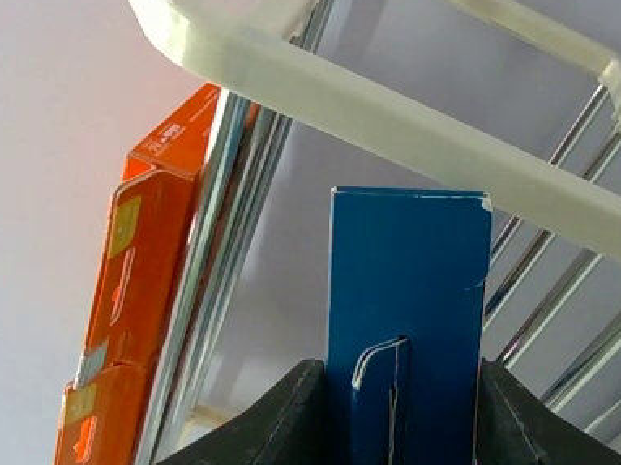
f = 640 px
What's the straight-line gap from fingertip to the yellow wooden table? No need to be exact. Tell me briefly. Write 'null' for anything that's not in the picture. null
